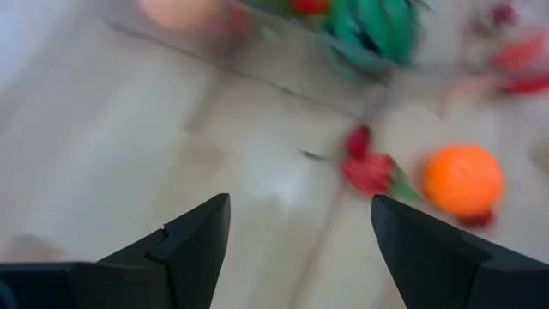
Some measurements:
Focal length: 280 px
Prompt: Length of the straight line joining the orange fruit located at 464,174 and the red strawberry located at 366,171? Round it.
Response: 7cm

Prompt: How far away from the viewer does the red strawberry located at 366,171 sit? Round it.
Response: 19cm

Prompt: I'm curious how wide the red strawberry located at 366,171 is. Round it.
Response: 3cm

